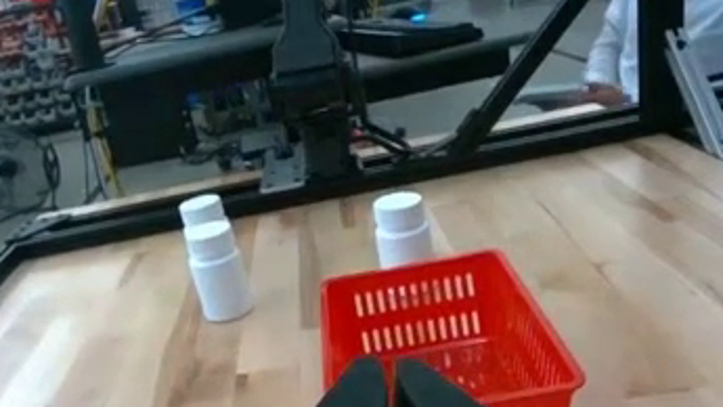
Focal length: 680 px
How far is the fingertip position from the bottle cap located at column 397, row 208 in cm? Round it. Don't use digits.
Thirty-eight centimetres
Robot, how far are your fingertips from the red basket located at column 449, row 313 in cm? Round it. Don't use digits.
Thirty-one centimetres
